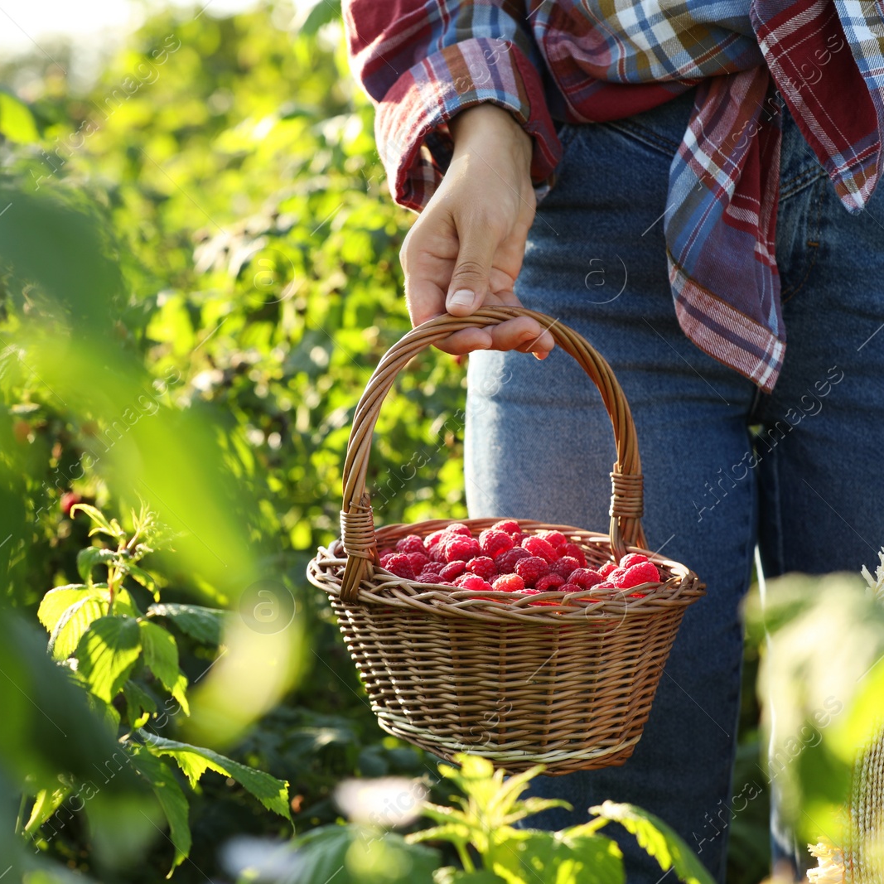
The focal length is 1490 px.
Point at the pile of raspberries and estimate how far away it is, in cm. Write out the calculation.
Location: (512, 562)
Edge pixels: (382, 554), (660, 576)
Apparent size = √((660 − 382)² + (576 − 554)²) = 279 px
True size ≈ 15.6 cm
Depth = focal length × true size ÷ apparent size = 1490 × 15.6 ÷ 279 = 83.3 cm
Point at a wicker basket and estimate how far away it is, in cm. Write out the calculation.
Location: (504, 638)
Edge pixels: (384, 355), (579, 769)
Apparent size = √((579 − 384)² + (769 − 355)²) = 458 px
True size ≈ 24.3 cm
Depth = focal length × true size ÷ apparent size = 1490 × 24.3 ÷ 458 = 79.1 cm
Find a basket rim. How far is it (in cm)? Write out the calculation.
Location: (509, 601)
Edge pixels: (306, 572), (704, 592)
Apparent size = √((704 − 306)² + (592 − 572)²) = 399 px
True size ≈ 20.6 cm
Depth = focal length × true size ÷ apparent size = 1490 × 20.6 ÷ 399 = 76.9 cm
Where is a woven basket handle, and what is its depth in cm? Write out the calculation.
Location: (423, 340)
Edge pixels: (346, 457), (630, 413)
Apparent size = √((630 − 346)² + (457 − 413)²) = 287 px
True size ≈ 15.6 cm
Depth = focal length × true size ÷ apparent size = 1490 × 15.6 ÷ 287 = 81.0 cm
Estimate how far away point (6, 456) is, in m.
0.36
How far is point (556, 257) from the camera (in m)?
0.89
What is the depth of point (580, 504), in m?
0.93
